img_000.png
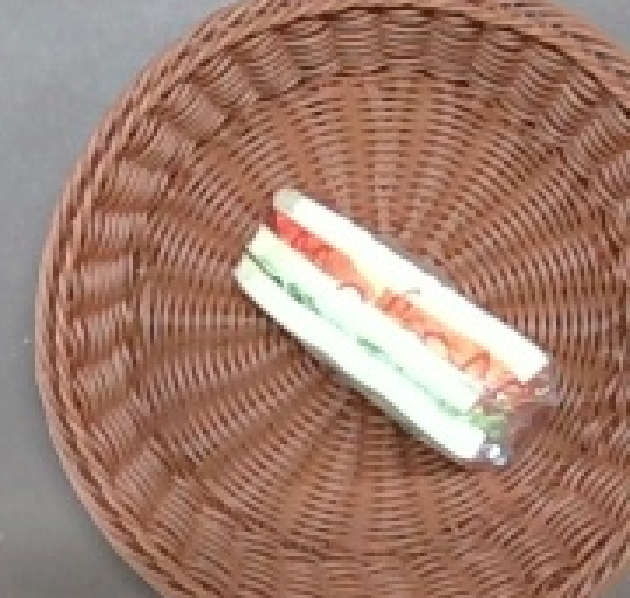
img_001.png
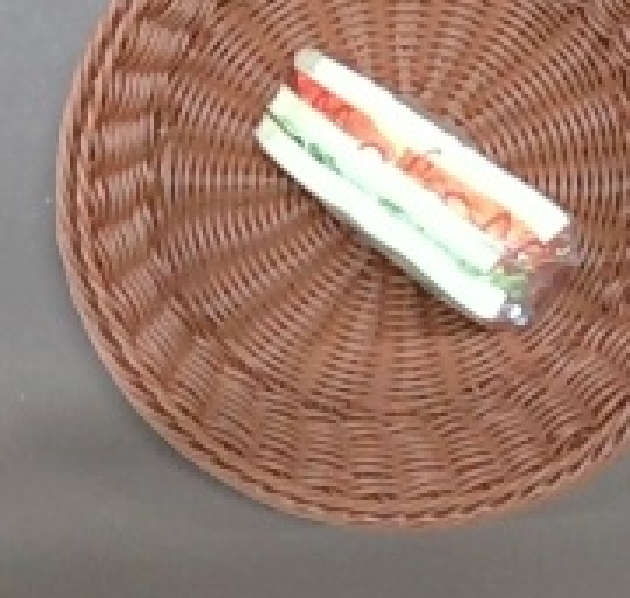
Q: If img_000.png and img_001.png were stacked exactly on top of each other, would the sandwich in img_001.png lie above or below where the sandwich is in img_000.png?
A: above
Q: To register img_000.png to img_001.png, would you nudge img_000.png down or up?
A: up
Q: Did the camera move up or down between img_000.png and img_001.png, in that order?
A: down
